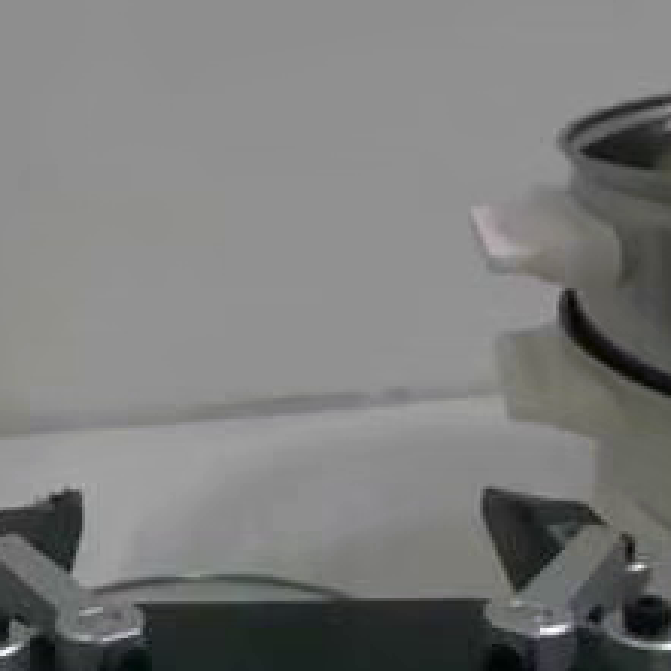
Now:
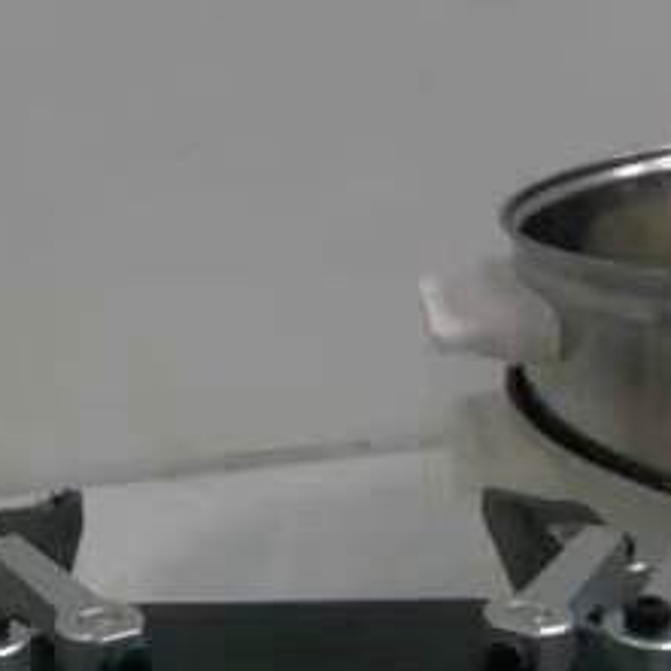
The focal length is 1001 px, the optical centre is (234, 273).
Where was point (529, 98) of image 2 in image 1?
[582, 38]
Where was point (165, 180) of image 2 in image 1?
[205, 117]
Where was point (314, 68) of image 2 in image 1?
[360, 3]
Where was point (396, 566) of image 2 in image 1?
[432, 509]
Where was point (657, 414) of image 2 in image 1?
out of view
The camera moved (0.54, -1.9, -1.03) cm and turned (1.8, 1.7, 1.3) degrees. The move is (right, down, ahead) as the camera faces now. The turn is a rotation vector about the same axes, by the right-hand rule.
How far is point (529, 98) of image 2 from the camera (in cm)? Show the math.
Same point in image 1: (582, 38)
Lens distortion: small
Without the rotation = (582, 38) rotated by (-1.8, -1.7, -1.3) degrees = (542, 66)
Parallax in y = 66 - 98 = -32 px
Pixels from centre = 66 - 273 = -207 px
Depth = (focal length · move down - pixels from centre · move ahead) / parallax = (1001 · (-1.9) - (-207) · (-1.03)) / (-32) = (-1901.9 - 213.21) / (-32) = -2115.11 / (-32) = 66.1 cm
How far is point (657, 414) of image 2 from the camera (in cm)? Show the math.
Same point in image 1: out of view, so can't triangulate
Depth ≈ 31.3 cm
